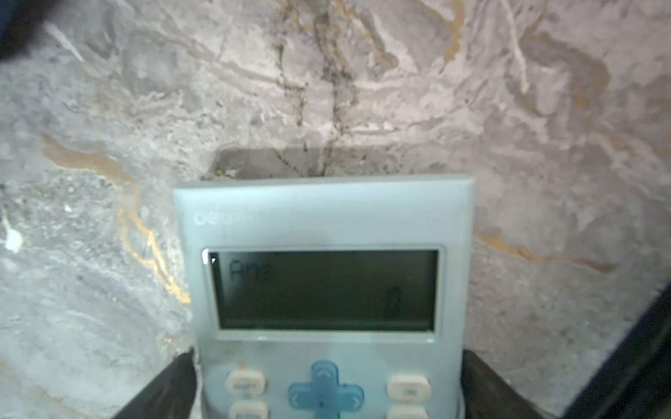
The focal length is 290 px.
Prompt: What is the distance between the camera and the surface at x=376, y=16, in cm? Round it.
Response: 7cm

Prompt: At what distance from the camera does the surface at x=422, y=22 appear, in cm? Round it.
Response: 7cm

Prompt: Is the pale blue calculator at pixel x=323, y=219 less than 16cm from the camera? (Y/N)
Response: Y

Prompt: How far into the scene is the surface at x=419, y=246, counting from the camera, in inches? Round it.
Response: 3in

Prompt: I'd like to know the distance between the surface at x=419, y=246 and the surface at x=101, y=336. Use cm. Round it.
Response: 12cm

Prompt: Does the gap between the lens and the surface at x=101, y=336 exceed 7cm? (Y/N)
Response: Y

